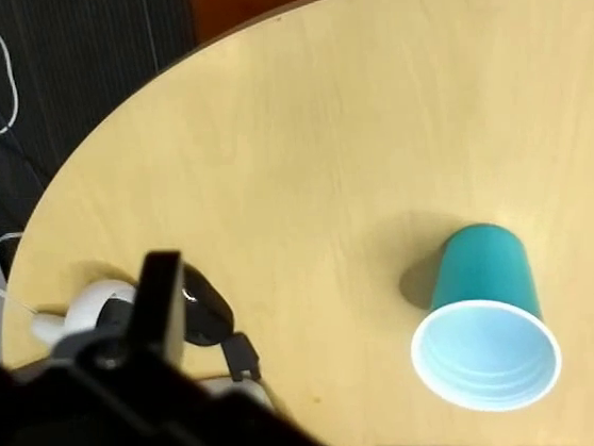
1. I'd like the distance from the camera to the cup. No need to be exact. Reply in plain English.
Approximately 53 cm.
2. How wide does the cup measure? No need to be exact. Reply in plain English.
Probably around 9 cm.
